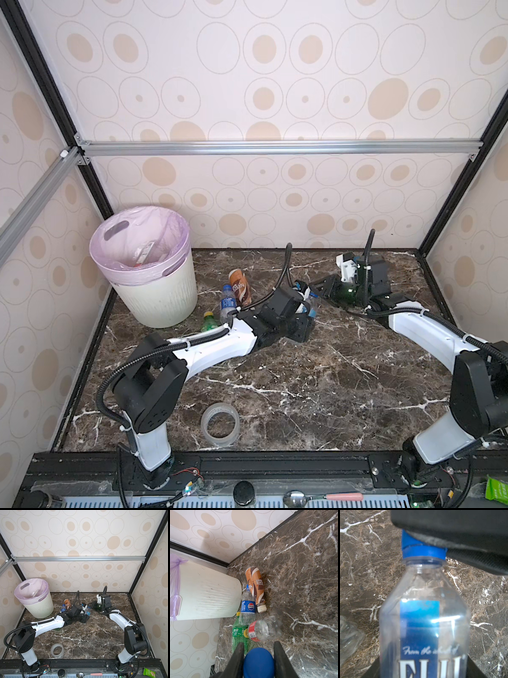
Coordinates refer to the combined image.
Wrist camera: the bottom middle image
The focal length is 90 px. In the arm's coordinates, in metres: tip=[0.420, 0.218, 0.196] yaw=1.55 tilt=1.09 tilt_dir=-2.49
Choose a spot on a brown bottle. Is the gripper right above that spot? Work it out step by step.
Brown bottle: at (254, 583)
Going straight down, the gripper lands at: (258, 646)
Error right in the picture ≈ -0.170 m
Error up in the picture ≈ 0.151 m
Picture right, in the arm's axes = (cos(yaw), sin(yaw)) = (cos(1.55), sin(1.55)) = (0.021, 1.000)
Picture up, in the arm's axes = (-sin(yaw), cos(yaw)) = (-1.000, 0.021)
Move = error right × picture right + error up × picture up = -0.170 × (0.021, 1.000) + 0.151 × (-1.000, 0.021) = (-0.155, -0.167) m
Goal = tip + move = (0.420, 0.218) + (-0.155, -0.167) = (0.265, 0.051) m
Length of the move = √((-0.155)² + (-0.167)²) = 0.228 m
Lined up (within 0.02 m)? 0.228 ≥ 0.02, so no
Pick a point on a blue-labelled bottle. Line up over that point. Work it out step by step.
Blue-labelled bottle: at (247, 606)
Going straight down, the gripper lands at: (258, 646)
Error right in the picture ≈ -0.219 m
Error up in the picture ≈ 0.081 m
Picture right, in the arm's axes = (cos(yaw), sin(yaw)) = (cos(1.55), sin(1.55)) = (0.021, 1.000)
Picture up, in the arm's axes = (-sin(yaw), cos(yaw)) = (-1.000, 0.021)
Move = error right × picture right + error up × picture up = -0.219 × (0.021, 1.000) + 0.081 × (-1.000, 0.021) = (-0.086, -0.217) m
Goal = tip + move = (0.420, 0.218) + (-0.086, -0.217) = (0.334, 0.001) m
Length of the move = √((-0.086)² + (-0.217)²) = 0.233 m
Lined up before the move (within 0.02 m)? 0.233 ≥ 0.02, so no
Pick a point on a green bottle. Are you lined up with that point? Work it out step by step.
Green bottle: at (239, 633)
Going straight down, the gripper lands at: (258, 646)
Error right in the picture ≈ -0.278 m
Error up in the picture ≈ -0.012 m (as if seen from straight overhead; perspective puts the point's pixel above the landing spot)
Picture right, in the arm's axes = (cos(yaw), sin(yaw)) = (cos(1.55), sin(1.55)) = (0.021, 1.000)
Picture up, in the arm's axes = (-sin(yaw), cos(yaw)) = (-1.000, 0.021)
Move = error right × picture right + error up × picture up = -0.278 × (0.021, 1.000) + (-0.012) × (-1.000, 0.021) = (0.006, -0.278) m
Goal = tip + move = (0.420, 0.218) + (0.006, -0.278) = (0.426, -0.060) m
Length of the move = √(0.006² + (-0.278)²) = 0.278 m
Lined up (within 0.02 m)? 0.278 ≥ 0.02, so no
